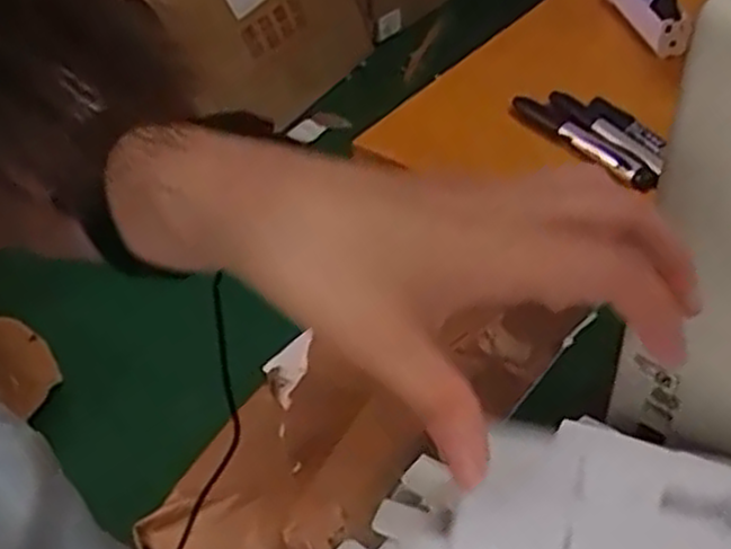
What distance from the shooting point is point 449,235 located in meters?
0.229

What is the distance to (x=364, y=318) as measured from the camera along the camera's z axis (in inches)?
9.02

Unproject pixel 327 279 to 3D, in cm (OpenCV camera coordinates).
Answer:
(-1.0, 0.2, 23.0)

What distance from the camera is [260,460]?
3.773 feet

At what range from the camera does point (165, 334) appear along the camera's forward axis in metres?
1.250

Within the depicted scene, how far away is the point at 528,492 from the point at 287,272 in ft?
0.459

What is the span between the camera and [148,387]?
1232 mm

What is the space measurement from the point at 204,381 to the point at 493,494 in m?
0.961

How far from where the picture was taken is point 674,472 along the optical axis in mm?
308

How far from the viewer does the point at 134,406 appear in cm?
122.2

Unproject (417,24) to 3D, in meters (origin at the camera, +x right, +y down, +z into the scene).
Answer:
(0.139, -0.645, 2.279)

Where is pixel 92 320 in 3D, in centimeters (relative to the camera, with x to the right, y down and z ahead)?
(-38.9, 6.9, 124.6)

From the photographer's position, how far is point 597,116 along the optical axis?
2.001ft

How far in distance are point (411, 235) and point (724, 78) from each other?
0.122 meters

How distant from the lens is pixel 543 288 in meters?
0.226

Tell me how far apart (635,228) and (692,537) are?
12.4 centimetres

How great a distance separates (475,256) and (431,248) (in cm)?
1.2
